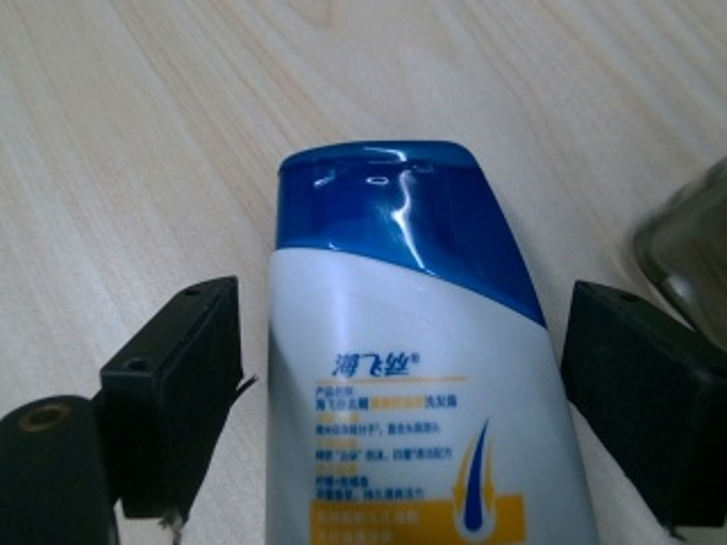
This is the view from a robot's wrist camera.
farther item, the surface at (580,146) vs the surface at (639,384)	the surface at (580,146)
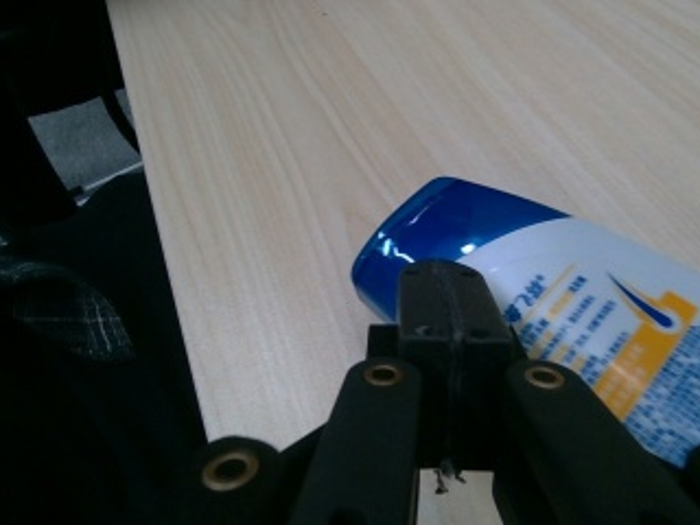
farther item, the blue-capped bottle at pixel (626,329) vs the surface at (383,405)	the blue-capped bottle at pixel (626,329)
